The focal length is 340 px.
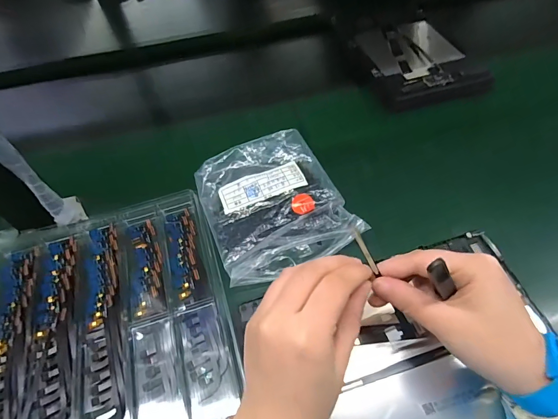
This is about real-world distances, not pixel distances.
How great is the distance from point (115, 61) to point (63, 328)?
73.1 cm

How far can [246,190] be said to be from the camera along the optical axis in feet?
1.25

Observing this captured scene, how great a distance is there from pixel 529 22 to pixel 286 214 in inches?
52.10

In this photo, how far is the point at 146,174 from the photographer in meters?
1.00

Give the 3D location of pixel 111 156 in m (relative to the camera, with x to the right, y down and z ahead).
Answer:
(-0.444, -0.141, 0.900)

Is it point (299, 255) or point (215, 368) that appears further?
point (299, 255)

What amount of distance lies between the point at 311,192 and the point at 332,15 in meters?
0.94

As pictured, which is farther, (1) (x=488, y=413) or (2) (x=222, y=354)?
(2) (x=222, y=354)

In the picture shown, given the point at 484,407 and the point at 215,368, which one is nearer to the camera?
the point at 484,407

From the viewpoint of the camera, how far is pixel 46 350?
0.974 ft

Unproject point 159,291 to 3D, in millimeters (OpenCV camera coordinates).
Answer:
(-116, 80, 331)

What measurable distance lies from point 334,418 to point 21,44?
1.58 m

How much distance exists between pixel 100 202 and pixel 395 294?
0.86 metres

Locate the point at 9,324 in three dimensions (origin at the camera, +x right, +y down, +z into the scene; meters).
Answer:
(-0.249, 0.106, 0.313)

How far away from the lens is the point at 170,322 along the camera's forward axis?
0.31 meters

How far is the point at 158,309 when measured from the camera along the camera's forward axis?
0.32 metres

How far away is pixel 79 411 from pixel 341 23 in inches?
46.11

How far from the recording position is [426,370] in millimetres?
261

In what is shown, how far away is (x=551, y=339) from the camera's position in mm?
202

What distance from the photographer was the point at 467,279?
0.20 m

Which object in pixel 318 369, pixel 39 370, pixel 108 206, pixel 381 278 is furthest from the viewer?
pixel 108 206

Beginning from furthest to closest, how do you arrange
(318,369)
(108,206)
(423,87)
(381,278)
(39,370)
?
(108,206) → (423,87) → (39,370) → (381,278) → (318,369)

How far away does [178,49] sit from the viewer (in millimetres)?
939
